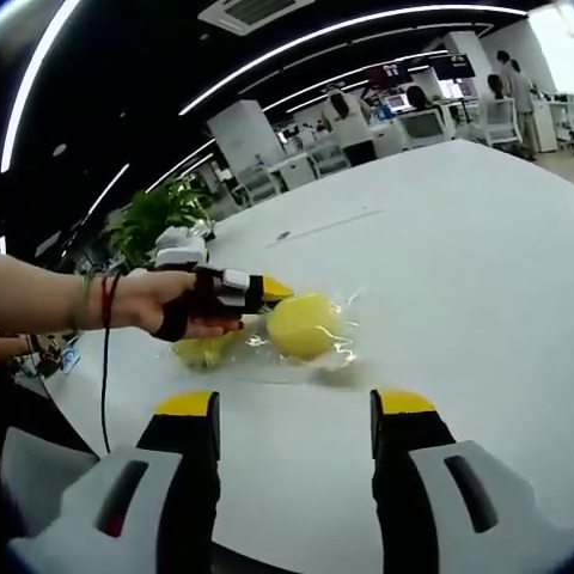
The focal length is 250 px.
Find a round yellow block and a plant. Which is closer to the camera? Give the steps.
Round yellow block: at (305, 323), depth ~ 25.6 cm
Plant: at (171, 203), depth ~ 75.2 cm
Depths: 25.6 < 75.2
Closer to the camera: round yellow block
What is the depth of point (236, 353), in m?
0.33
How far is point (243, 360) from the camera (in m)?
0.31
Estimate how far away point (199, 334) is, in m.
0.30
